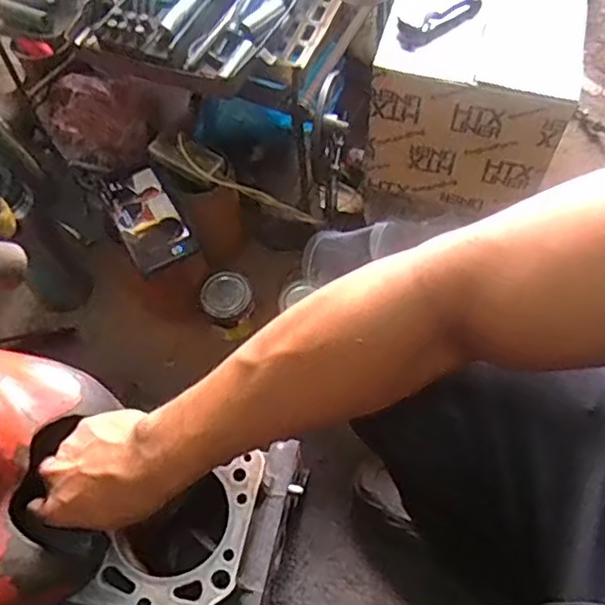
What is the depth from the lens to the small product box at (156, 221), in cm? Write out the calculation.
Edges: (126, 177), (170, 265)
Physical size parallel to the image plane ≈ 12.2 cm
Size in pixels = √((170 - 126)² + (265 - 177)²) = 98 px
Focal length ≈ 610 px
Depth = focal length × physical size / size in pixels = 610 × 12.2 / 98 = 75.9 cm
